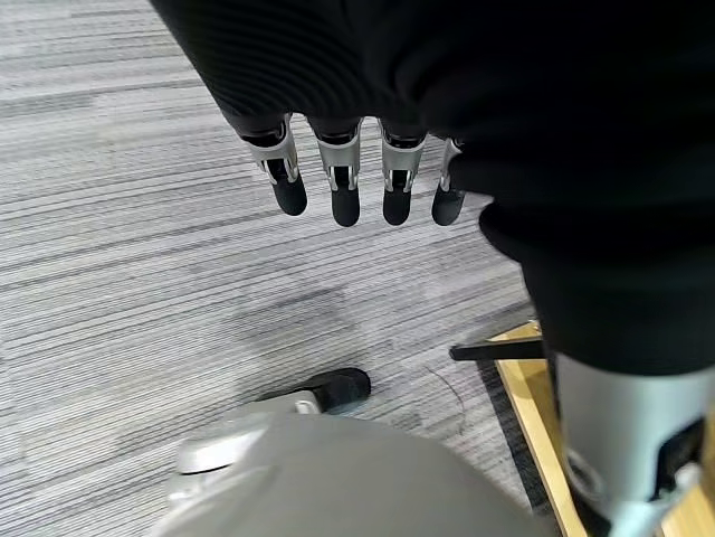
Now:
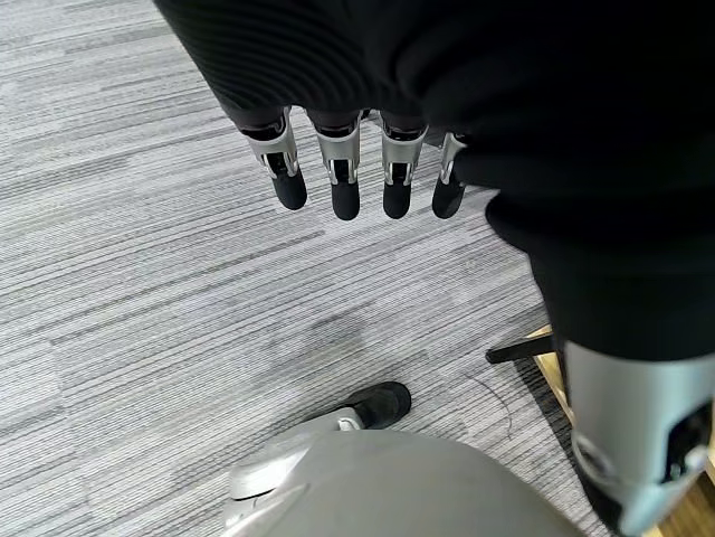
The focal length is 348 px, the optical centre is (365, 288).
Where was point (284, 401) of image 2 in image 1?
[242, 376]
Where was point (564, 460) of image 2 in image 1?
[509, 458]
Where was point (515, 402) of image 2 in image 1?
[471, 399]
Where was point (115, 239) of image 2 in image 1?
[73, 186]
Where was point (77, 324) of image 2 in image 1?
[24, 274]
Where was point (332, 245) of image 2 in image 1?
[308, 222]
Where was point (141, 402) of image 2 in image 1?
[88, 362]
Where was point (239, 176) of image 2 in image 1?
[216, 134]
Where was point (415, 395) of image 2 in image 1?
[374, 383]
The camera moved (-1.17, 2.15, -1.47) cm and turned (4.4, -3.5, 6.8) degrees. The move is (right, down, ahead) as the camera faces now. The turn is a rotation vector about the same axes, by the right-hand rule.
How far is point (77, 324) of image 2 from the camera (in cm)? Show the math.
Match in image 1: (24, 274)
Lens distortion: small
Without the rotation = (24, 274) rotated by (-4.4, 3.5, -6.8) degrees = (64, 338)
Disparity in y = 338 - 324 = 14 px
Pixels from centre = 338 - 288 = 50 px
Depth = (focal length * move down - pixels from centre * move ahead) / disparity = (348 * 2.15 - 50 * (-1.47)) / 14 = (748.2 - (-73.5)) / 14 = 821.7 / 14 = 58.7 cm
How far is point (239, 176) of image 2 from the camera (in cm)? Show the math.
Match in image 1: (216, 134)
Lens distortion: small
Without the rotation = (216, 134) rotated by (-4.4, 3.5, -6.8) degrees = (230, 185)
Disparity in x = 230 - 239 = -9 px, too small to triangulate
Estimated depth: about 74.0 cm
